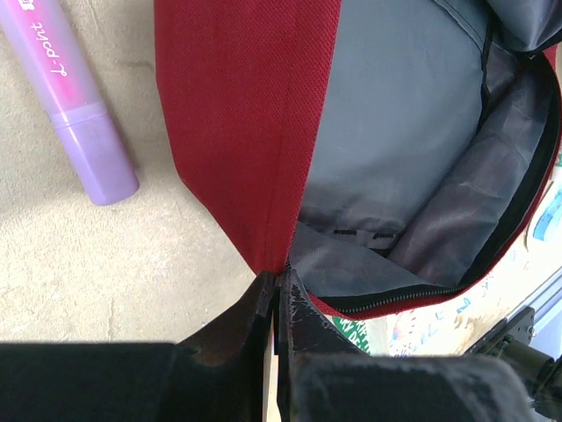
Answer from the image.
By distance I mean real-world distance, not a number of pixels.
Input: how far away is pixel <287, 338> from pixel <167, 185>
Use a full sentence.
Output: The estimated distance from pixel <287, 338> to pixel <167, 185> is 15.6 cm.
Input: Point to the purple marker.
Output: <68, 96>
Input: Any student bag in view? (Y/N)
Output: Y
